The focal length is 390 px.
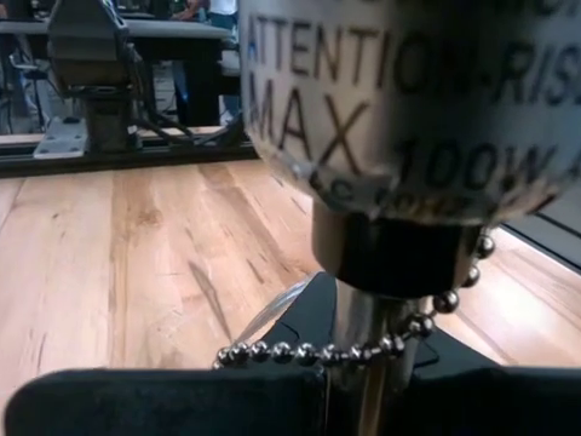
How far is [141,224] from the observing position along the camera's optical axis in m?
0.325

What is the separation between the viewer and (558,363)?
21.5 cm

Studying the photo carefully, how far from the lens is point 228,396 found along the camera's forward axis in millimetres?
34

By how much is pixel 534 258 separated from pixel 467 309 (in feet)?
0.350

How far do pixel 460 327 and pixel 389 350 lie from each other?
0.206m

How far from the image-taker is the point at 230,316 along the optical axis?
239 mm

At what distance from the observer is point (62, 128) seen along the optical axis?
473 mm

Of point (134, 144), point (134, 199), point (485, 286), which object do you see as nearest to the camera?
point (485, 286)

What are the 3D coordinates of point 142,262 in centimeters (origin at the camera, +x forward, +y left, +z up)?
(28.1, 10.4, -3.1)

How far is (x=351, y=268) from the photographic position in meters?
0.060

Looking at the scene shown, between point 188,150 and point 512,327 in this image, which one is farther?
point 188,150

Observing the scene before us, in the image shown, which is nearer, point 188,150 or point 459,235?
point 459,235

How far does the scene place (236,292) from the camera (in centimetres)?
25.9

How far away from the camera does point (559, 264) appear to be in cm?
30.5

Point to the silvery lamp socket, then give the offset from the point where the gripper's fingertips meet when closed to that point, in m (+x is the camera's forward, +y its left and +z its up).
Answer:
(450, 109), offset (-0.061, -0.004, 0.033)

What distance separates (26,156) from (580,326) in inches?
20.04

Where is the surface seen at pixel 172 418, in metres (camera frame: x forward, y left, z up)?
(0.035, 0.011, -0.018)

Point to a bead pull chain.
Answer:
[341, 349]
